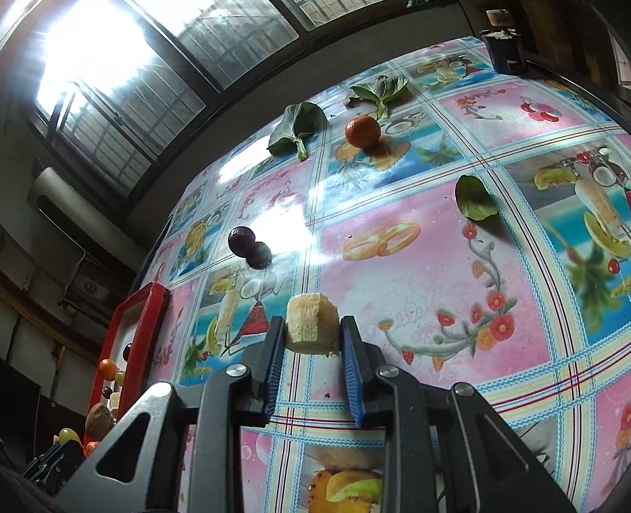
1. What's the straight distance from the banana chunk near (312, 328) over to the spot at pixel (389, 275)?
58 mm
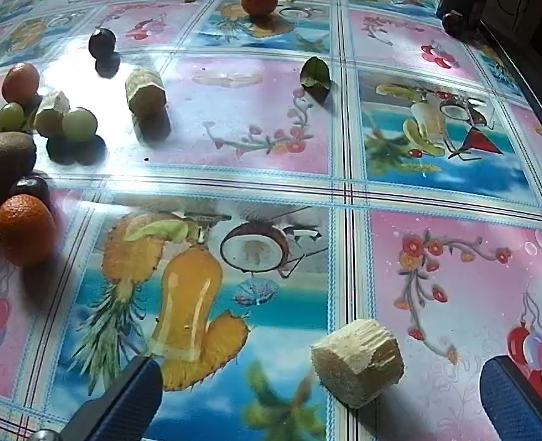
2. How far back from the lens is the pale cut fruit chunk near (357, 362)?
122 mm
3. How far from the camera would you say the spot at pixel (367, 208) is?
204 mm
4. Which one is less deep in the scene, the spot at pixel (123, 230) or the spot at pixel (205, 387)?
The spot at pixel (205, 387)
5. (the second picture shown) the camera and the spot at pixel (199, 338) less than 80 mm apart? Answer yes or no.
No
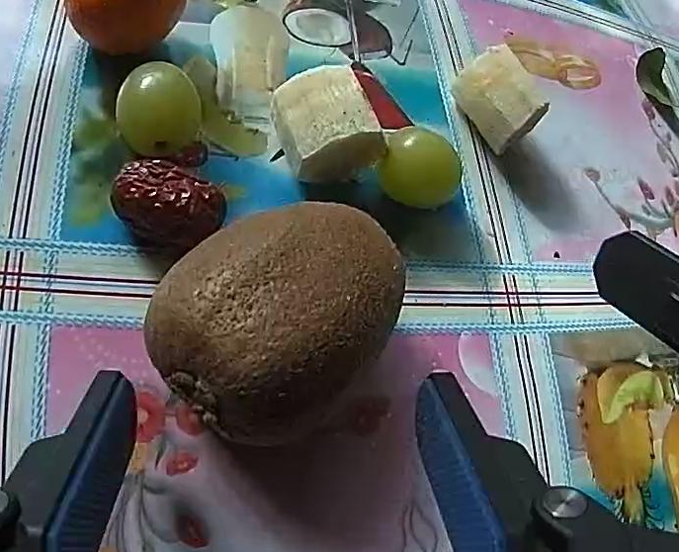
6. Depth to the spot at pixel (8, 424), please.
123 mm
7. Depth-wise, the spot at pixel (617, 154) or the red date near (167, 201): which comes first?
The red date near (167, 201)
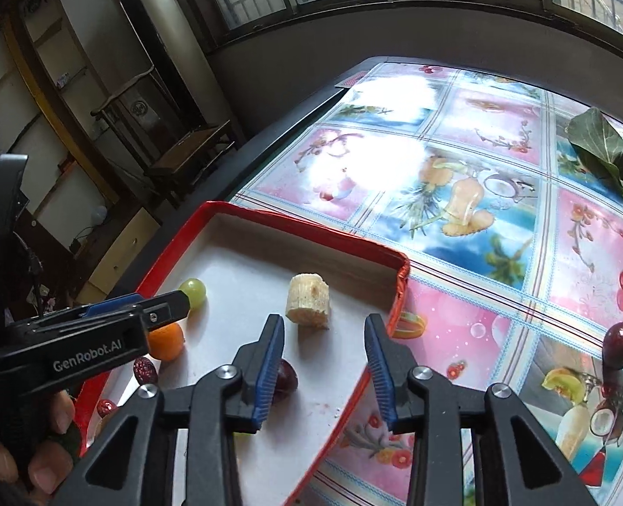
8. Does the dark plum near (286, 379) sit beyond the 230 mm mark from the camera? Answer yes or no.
No
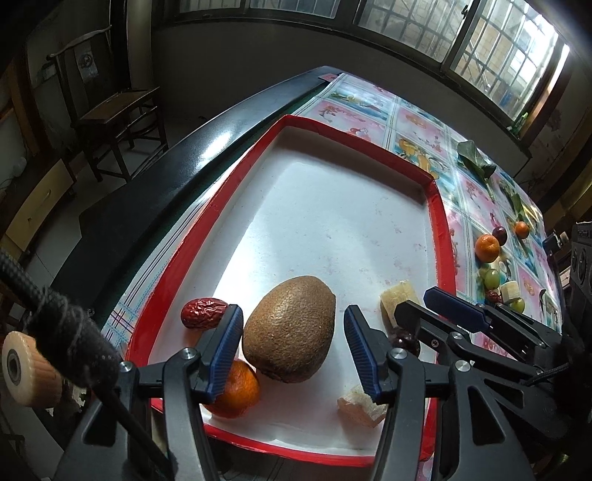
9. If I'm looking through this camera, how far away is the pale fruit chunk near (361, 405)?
99 mm
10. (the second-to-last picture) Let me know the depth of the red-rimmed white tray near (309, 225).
183 mm
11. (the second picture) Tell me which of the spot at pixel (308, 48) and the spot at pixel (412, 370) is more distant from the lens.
The spot at pixel (308, 48)
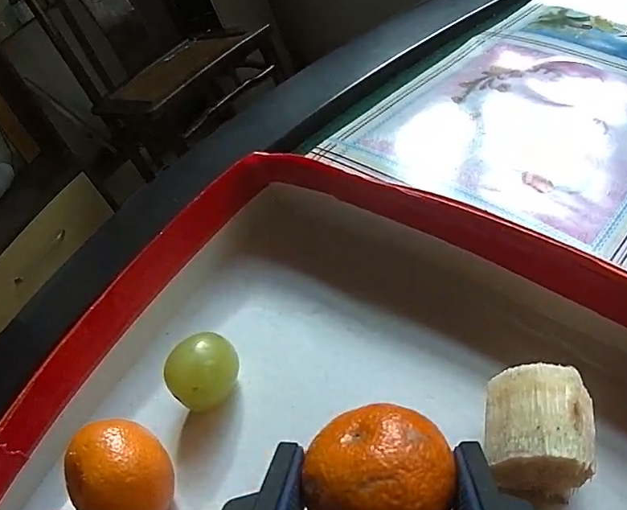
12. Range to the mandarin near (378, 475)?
95 mm
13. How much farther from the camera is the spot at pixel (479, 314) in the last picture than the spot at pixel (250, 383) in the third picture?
34 mm
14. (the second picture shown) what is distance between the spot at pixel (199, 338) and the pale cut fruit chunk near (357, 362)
71 mm
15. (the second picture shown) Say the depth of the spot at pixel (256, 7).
340 mm
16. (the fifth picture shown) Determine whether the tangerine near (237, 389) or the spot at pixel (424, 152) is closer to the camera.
The tangerine near (237, 389)
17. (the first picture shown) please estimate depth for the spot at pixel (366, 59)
861 mm
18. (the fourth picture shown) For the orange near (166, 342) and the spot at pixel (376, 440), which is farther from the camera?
The orange near (166, 342)
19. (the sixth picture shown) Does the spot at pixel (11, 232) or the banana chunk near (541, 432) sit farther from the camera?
The spot at pixel (11, 232)
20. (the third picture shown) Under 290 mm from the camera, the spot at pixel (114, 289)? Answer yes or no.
Yes
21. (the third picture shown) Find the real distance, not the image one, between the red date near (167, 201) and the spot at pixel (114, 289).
27 mm
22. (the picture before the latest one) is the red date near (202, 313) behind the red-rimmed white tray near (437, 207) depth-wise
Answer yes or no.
No
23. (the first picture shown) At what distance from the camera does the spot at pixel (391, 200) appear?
173 mm
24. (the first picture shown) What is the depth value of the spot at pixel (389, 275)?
139 mm
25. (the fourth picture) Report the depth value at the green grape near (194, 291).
199 mm
